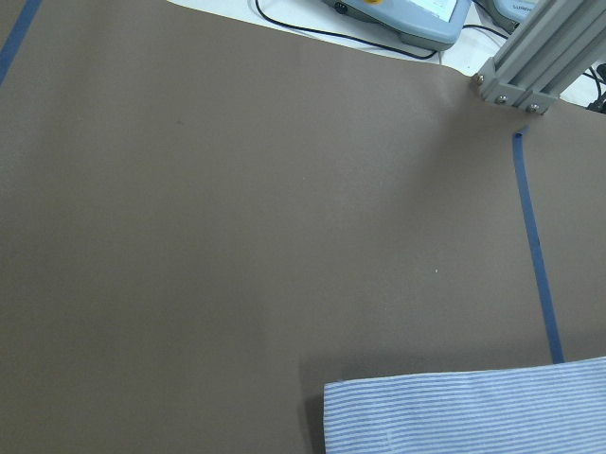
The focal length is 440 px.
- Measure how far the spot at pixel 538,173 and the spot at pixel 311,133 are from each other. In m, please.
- About 0.201 metres.
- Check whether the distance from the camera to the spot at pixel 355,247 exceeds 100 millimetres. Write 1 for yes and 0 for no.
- 1
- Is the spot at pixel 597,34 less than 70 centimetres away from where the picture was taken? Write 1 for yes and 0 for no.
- 1
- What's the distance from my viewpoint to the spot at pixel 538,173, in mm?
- The spot at pixel 538,173 sits about 377 millimetres away.
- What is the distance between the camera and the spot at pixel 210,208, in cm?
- About 28.6 centimetres from the camera.
